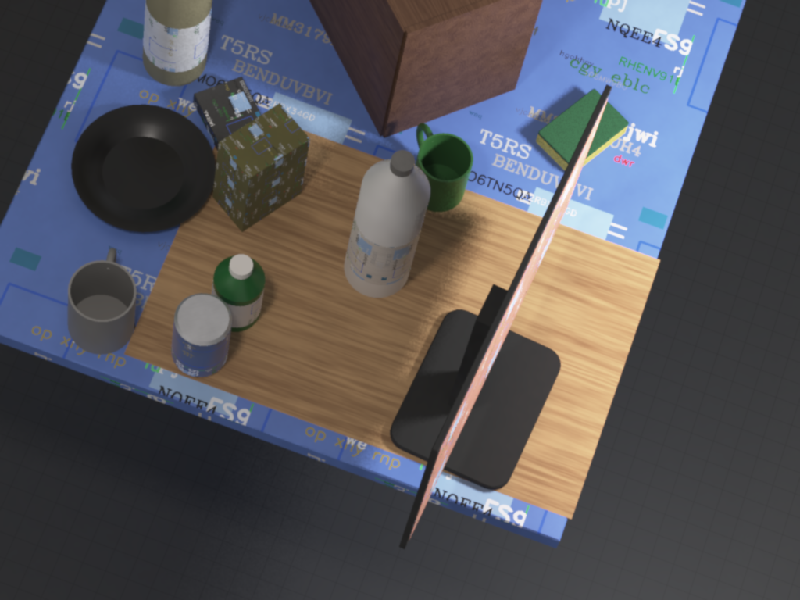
Q: distance between the box at (260, 167) and the sponge at (573, 126) in m? Return JSON.
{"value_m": 0.48}

Where along the depth axis is the spot at pixel (345, 0), counting from the camera in m? Return JSON.
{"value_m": 3.66}

Which is further into the scene, the mug at (444, 167) or the spot at pixel (100, 389)? Return JSON.
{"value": "spot at pixel (100, 389)"}

